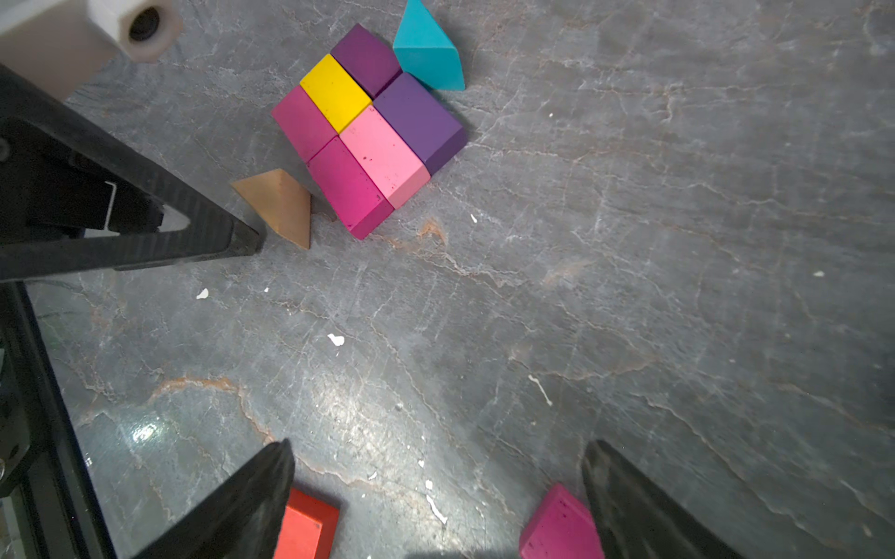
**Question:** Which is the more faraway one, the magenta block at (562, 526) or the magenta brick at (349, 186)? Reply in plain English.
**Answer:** Depth comparison of the magenta block at (562, 526) and the magenta brick at (349, 186): the farther is the magenta brick.

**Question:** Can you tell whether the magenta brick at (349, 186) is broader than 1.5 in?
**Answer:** no

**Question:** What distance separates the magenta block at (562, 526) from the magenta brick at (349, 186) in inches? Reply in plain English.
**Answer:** The straight-line distance between the magenta block at (562, 526) and the magenta brick at (349, 186) is 7.5 in.

